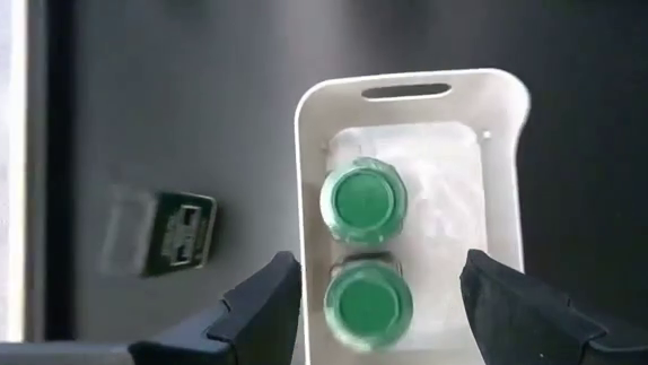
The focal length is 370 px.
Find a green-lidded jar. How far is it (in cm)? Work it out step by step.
Location: (364, 188)
Opposite edges: (325, 222), (402, 184)
Apparent size = √((402 - 325)² + (222 - 184)²) = 86 px
Actual size ≈ 4.4 cm
Distance = focal length × actual size / apparent size = 370 × 4.4 / 86 = 18.9 cm
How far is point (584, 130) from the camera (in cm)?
28.8
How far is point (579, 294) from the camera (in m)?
0.282
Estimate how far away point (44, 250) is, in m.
0.303
